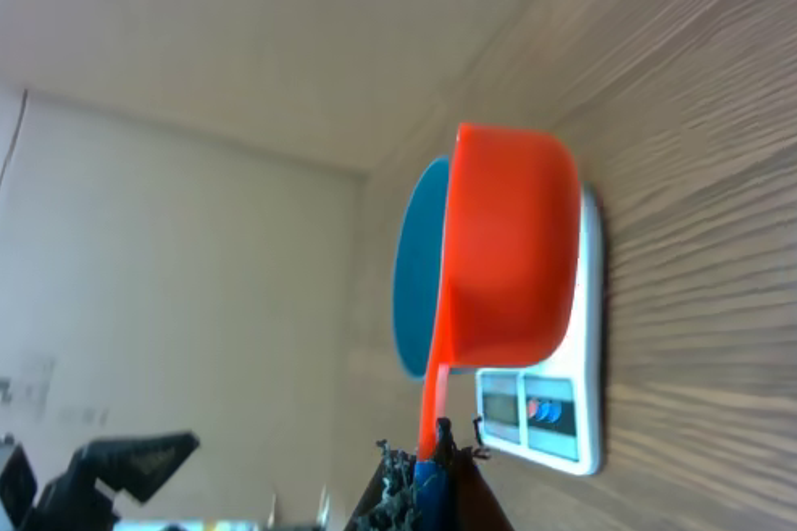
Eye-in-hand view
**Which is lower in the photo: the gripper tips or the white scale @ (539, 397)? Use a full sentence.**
In the photo, the gripper tips appear lower than the white scale @ (539, 397).

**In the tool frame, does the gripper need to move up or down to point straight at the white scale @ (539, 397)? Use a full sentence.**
For pointing at the white scale @ (539, 397), the required vertical shift in the gripper's own frame is down.

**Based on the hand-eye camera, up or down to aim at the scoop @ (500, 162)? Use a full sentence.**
For pointing at the scoop @ (500, 162), the required shift in the wrist image is up.

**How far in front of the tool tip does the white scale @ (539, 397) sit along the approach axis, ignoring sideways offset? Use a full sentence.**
The forward offset of the white scale from the gripper's fingertips along the gripper's pointing direction is 0.241m.

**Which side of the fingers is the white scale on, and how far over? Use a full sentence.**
Laterally, the white scale lies away from the gripper tips by 0.067m to the right.

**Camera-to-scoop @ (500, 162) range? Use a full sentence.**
The scoop @ (500, 162) appears at a camera distance of 0.118m.

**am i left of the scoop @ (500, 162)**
yes

